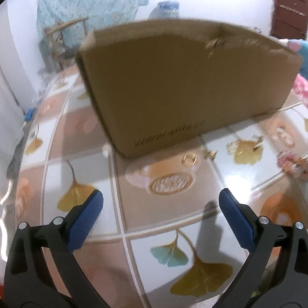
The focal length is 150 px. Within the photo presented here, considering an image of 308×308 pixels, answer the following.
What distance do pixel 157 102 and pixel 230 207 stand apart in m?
0.09

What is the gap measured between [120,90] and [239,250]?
0.511 feet

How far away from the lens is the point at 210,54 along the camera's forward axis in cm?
7.6

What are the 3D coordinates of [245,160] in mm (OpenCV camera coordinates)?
(101, 7, 138)

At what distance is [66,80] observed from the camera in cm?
30.4

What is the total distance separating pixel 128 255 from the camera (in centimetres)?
9.8

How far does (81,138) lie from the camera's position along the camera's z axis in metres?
0.18

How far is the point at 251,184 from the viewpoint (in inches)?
4.77

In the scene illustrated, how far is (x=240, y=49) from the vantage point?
0.249 feet

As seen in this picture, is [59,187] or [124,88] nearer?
[124,88]

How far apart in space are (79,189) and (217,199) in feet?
0.45

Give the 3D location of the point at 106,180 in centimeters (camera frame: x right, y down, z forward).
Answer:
(-4.9, 2.7, 14.0)

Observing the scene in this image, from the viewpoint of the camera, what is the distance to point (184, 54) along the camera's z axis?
0.243 ft

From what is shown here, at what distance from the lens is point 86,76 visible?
0.227 feet

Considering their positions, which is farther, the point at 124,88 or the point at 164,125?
the point at 164,125

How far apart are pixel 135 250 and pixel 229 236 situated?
3.16 inches
